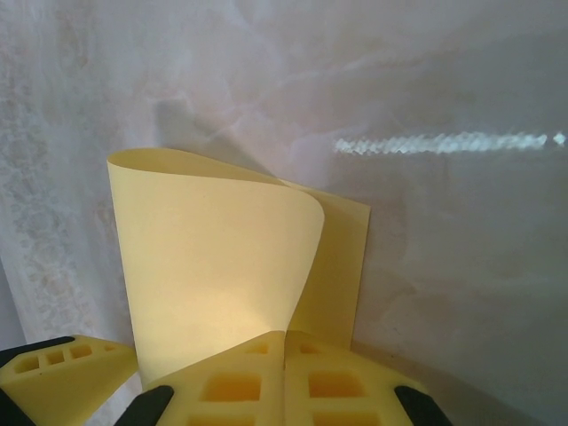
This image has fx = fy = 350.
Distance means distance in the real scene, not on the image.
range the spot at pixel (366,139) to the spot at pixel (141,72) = 9.1 centimeters
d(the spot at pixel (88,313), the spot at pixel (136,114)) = 18.3 centimeters
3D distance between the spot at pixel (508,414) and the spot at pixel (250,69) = 9.2 centimeters
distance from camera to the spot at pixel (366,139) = 7.1 centimeters
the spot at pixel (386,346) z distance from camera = 8.0 centimeters
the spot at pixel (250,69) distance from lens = 8.7 centimeters
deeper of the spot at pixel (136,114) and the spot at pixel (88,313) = the spot at pixel (88,313)
